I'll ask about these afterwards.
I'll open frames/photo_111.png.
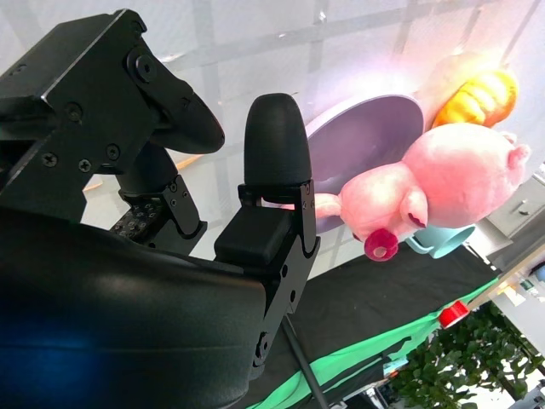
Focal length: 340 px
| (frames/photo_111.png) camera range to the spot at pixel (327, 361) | 836 millimeters |
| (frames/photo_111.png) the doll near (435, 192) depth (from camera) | 313 millimeters |
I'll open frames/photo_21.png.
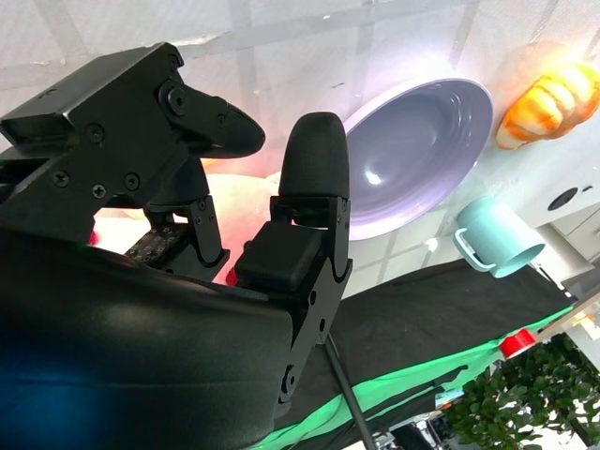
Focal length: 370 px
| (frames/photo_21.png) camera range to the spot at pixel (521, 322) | 964 millimeters |
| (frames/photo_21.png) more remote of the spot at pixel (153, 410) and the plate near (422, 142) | The plate near (422, 142) |
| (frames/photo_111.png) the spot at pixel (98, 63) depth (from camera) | 72 millimeters |
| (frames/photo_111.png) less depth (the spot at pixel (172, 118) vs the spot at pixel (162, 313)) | The spot at pixel (162, 313) |
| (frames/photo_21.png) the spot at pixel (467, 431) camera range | 4127 millimeters |
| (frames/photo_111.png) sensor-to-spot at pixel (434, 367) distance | 3946 millimeters |
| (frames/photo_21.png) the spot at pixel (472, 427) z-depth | 4086 millimeters |
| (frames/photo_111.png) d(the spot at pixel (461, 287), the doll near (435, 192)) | 849 millimeters |
